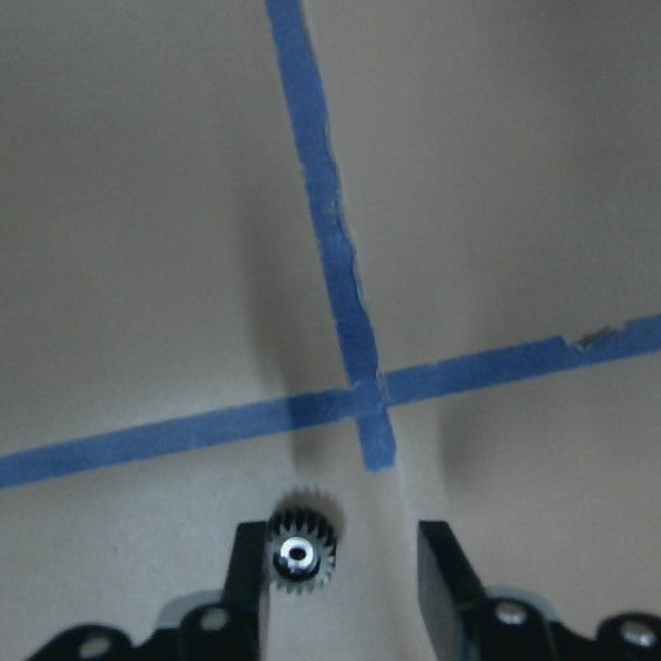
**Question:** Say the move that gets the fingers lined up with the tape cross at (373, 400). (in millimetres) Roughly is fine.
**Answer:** Right by 10 mm, then up by 36 mm.

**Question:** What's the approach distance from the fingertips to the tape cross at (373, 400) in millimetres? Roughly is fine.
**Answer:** 24 mm.

